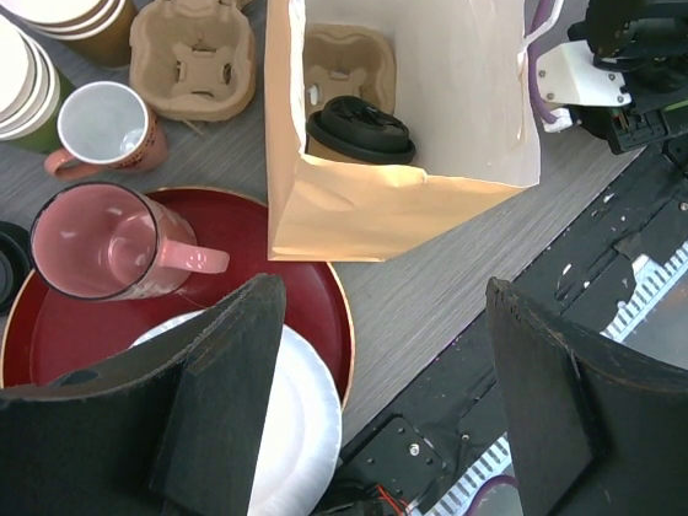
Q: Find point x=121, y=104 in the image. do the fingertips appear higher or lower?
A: Lower
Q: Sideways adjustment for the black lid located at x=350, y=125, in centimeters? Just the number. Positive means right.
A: -2.8
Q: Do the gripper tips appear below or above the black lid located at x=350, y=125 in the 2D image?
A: Below
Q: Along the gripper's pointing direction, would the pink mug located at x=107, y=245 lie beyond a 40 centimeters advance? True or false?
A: False
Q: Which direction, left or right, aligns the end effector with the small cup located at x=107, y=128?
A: left
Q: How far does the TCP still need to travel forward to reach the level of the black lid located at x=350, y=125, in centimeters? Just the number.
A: 20.6
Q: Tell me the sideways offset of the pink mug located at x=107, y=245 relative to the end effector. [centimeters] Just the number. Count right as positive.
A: -25.9
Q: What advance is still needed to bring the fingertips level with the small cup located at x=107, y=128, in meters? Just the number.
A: 0.259
